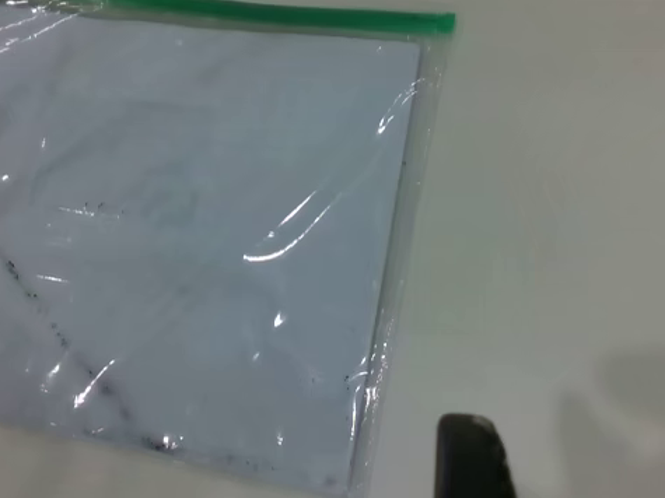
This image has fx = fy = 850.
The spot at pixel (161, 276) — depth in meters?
Roughly 0.428 metres
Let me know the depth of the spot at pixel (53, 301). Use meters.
Roughly 0.440 metres
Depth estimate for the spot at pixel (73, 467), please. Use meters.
Roughly 0.423 metres
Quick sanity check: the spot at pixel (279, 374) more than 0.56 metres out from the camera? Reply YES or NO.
NO
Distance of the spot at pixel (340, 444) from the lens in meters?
Roughly 0.395 metres
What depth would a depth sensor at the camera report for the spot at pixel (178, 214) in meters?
Roughly 0.431 metres
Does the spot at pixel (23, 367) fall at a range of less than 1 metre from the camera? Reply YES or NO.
YES
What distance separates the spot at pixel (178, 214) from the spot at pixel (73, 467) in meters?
Roughly 0.136 metres
